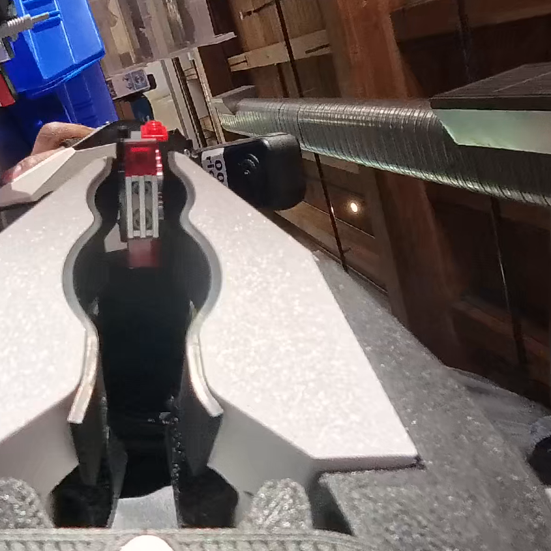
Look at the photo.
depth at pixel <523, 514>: 7.1 cm
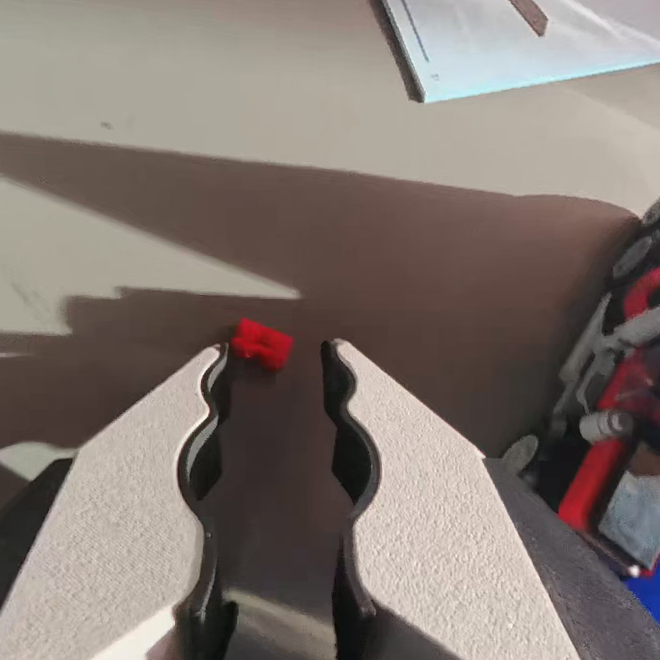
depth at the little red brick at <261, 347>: 15.3 cm
